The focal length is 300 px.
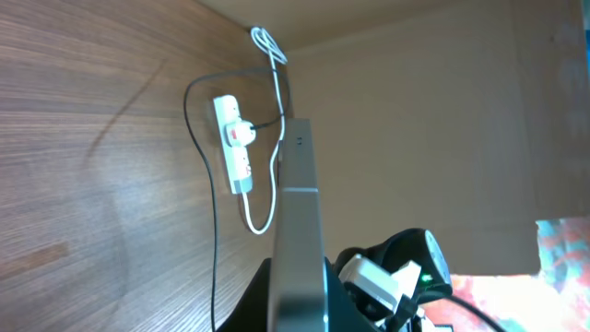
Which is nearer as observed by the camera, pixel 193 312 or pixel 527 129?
pixel 193 312

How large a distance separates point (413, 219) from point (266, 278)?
924mm

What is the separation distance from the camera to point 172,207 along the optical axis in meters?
0.471

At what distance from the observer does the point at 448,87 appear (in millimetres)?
832

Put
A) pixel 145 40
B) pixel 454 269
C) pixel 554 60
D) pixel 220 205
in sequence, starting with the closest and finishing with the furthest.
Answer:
pixel 145 40 < pixel 220 205 < pixel 554 60 < pixel 454 269

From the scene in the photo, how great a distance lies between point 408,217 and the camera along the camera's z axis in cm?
91.6

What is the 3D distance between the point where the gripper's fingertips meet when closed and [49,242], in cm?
33.8

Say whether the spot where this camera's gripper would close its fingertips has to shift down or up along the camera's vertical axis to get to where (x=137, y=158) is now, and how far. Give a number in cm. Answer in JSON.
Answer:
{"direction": "up", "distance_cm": 4.6}

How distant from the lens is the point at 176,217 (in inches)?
18.77

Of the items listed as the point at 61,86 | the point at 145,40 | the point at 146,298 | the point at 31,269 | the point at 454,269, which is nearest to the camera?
the point at 31,269

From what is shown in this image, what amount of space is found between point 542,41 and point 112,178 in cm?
99.4

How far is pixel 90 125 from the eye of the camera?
36.6cm

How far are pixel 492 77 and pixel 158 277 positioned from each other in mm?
906

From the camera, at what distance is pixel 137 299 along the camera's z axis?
15.55 inches

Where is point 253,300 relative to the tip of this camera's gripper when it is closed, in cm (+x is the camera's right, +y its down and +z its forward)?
(-0.8, -0.4, -3.0)

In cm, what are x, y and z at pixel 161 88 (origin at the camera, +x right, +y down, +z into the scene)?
(-21.6, -12.5, 48.0)

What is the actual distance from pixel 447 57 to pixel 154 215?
2.705 feet

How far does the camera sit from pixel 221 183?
0.595 meters

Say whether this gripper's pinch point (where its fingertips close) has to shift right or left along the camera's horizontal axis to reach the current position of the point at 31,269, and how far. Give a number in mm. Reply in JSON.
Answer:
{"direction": "left", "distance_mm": 261}

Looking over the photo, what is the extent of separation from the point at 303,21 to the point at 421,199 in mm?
611

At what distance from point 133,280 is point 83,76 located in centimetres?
26.8

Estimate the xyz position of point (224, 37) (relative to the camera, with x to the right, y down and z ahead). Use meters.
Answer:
(-0.160, -0.290, 0.670)

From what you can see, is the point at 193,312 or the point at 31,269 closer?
the point at 31,269

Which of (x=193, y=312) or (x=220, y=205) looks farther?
(x=220, y=205)

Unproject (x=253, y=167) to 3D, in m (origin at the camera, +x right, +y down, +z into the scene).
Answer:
(-0.102, 0.002, 0.719)

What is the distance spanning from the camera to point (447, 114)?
842 millimetres

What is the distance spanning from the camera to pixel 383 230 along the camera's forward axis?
94.8 cm
